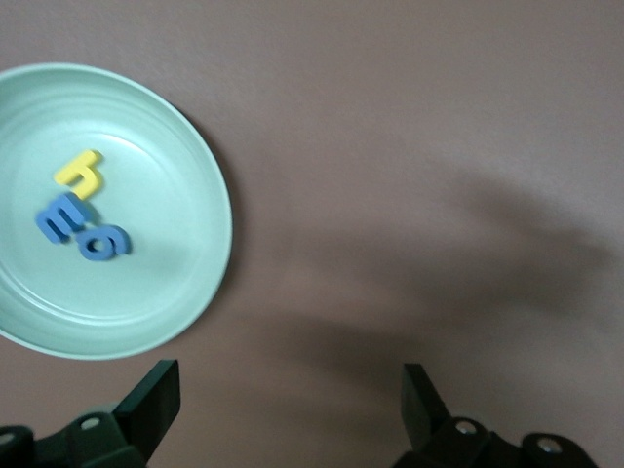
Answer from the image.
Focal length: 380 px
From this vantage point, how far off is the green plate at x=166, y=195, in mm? From where the picture was taken, the green plate at x=166, y=195 is about 275 mm away.
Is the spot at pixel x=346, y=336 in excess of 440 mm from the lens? no
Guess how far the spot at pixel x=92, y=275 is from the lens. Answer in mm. From where the picture was taken, the spot at pixel x=92, y=275 is about 281 mm away.
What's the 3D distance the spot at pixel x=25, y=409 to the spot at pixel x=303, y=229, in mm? The distance of the spot at pixel x=25, y=409 from the spot at pixel x=303, y=229 is about 265 mm.
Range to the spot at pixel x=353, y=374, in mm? The distance from the camera to the spot at pixel x=353, y=374 comes out to 323 mm.
